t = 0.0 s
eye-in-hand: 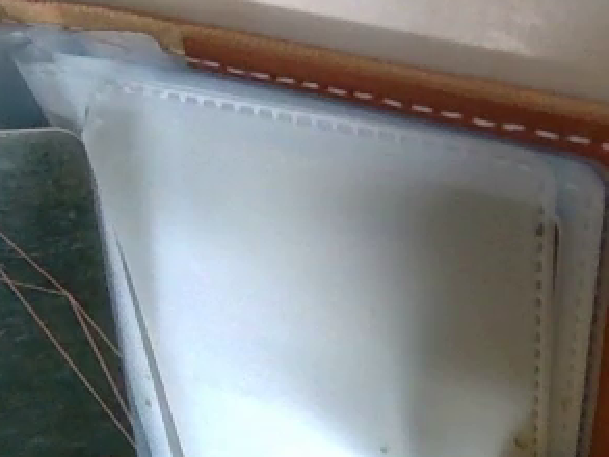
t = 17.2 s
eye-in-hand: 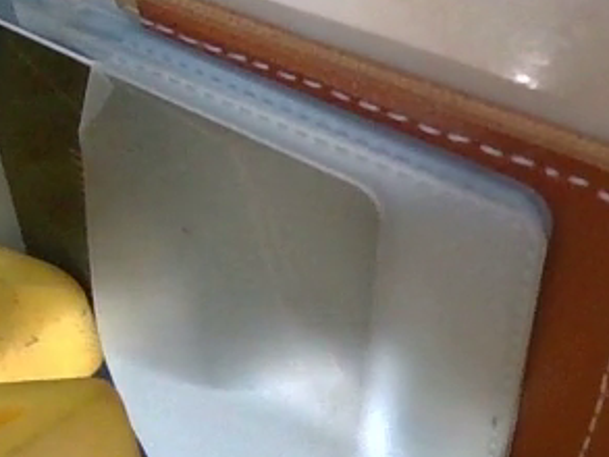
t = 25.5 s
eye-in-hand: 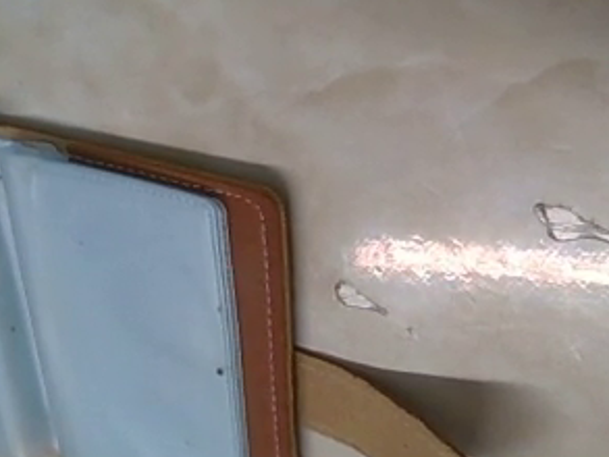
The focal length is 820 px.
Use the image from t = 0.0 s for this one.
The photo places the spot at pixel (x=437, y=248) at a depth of 78 mm.
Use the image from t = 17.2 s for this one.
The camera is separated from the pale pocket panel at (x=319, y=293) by 87 mm.
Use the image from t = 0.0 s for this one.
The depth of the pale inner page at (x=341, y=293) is 89 mm.
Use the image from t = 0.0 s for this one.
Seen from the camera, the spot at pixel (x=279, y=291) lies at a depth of 94 mm.
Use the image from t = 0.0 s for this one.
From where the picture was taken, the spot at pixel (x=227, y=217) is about 92 mm away.
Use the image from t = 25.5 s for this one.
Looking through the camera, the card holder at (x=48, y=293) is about 210 mm away.
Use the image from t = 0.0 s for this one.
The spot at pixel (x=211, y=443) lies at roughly 119 mm from the camera.
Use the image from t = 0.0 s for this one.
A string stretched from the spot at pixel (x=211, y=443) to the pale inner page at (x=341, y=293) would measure 41 mm.
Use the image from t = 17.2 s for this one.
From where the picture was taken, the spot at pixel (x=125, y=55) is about 88 mm away.
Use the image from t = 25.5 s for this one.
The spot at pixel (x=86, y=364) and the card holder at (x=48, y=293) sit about 20 mm from each other.
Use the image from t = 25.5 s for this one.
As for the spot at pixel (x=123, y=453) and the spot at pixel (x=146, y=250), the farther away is the spot at pixel (x=123, y=453).
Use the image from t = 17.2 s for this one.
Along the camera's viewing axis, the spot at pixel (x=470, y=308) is 74 mm out.
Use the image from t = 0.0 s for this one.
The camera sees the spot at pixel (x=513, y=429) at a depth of 86 mm.
